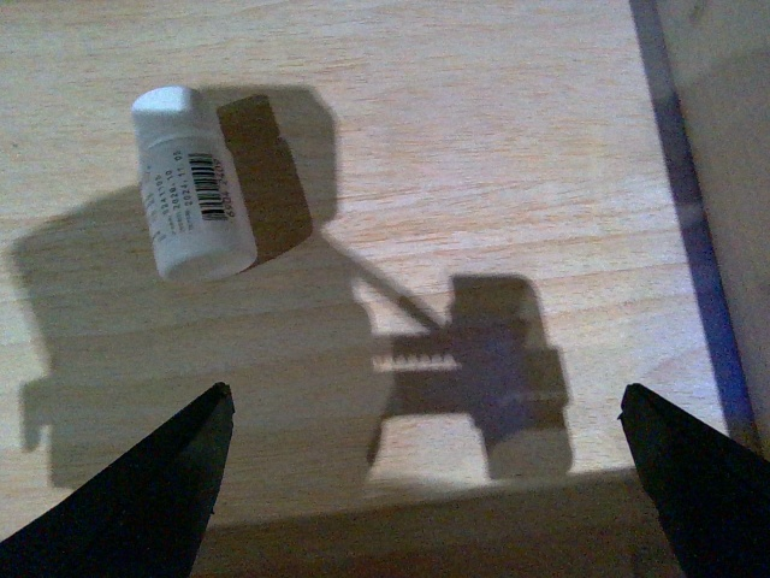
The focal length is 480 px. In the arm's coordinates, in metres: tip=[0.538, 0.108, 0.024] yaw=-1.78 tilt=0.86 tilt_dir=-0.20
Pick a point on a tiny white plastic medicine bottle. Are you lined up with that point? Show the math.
Tiny white plastic medicine bottle: pixel (190, 210)
Going straight down, the gripper lands at: (409, 422)
Error right in the image ~ -0.062 m
Error up in the image ~ 0.053 m
Image right, in the arm's axes = (cos(yaw), sin(yaw)) = (cos(-1.78), sin(-1.78)) = (-0.208, -0.978)
Image up, in the arm's axes = (-sin(yaw), cos(yaw)) = (0.978, -0.208)
Move = error right * image right + error up * image up = -0.062 * (-0.208, -0.978) + 0.053 * (0.978, -0.208) = (0.065, 0.050) m
Goal = tip + move = (0.538, 0.108) + (0.065, 0.050) = (0.603, 0.158) m
Length of the move = sqrt(0.065**2 + 0.050**2) = 0.082 m
Lined up (within 0.02 m)? 0.082 >= 0.02, so no
